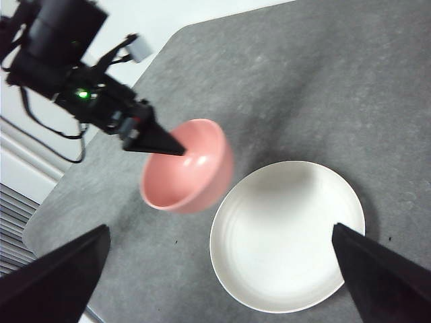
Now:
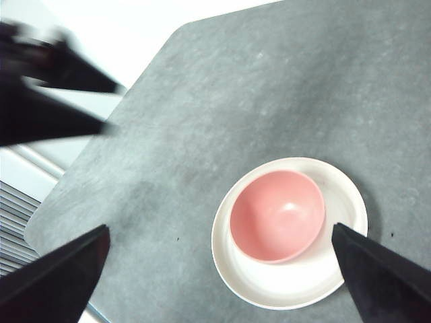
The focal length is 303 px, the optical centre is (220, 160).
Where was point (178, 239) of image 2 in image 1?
[176, 242]
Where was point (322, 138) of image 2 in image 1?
[321, 142]
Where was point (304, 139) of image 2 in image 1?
[302, 143]
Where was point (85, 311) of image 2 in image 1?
[84, 314]
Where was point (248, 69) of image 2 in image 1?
[247, 72]
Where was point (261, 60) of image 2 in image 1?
[260, 64]
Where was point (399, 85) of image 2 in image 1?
[397, 89]
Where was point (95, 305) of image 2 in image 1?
[93, 309]
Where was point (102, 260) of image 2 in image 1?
on the gripper
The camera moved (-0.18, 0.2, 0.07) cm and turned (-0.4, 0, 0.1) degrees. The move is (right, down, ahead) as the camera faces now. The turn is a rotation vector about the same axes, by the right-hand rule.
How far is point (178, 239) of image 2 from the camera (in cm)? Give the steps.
Match in image 1: (176, 242)
Lens distortion: small
With the camera's turn undone = (176, 242) rotated by (0.4, 0, -0.1) degrees = (176, 240)
Shift in x = 176 - 178 = -2 px, too small to triangulate
Depth ≈ 48.9 cm
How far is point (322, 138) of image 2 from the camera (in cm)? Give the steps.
Match in image 1: (321, 142)
Lens distortion: small
With the camera's turn undone = (321, 142) rotated by (0.4, 0, -0.1) degrees = (321, 140)
Shift in y = 140 - 138 = 2 px, too small to triangulate
Depth ≈ 45.8 cm
